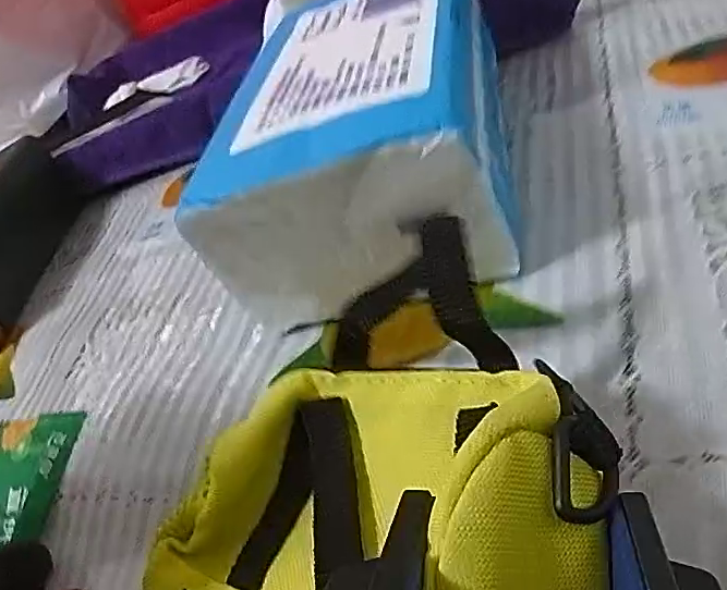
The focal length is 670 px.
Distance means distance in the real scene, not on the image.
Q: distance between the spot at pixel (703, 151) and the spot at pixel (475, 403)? approximately 13.0 cm
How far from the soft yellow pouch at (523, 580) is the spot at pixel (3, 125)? approximately 64.8 cm
